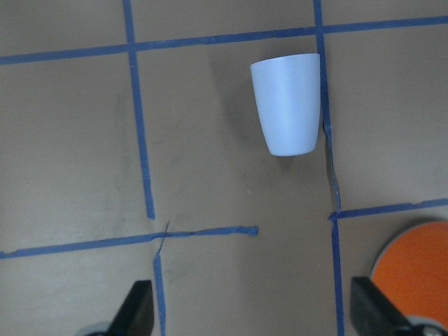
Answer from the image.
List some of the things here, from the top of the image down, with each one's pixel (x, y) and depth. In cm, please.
white cup: [287, 88]; 34.5 cm
orange plate: [411, 271]; 42.9 cm

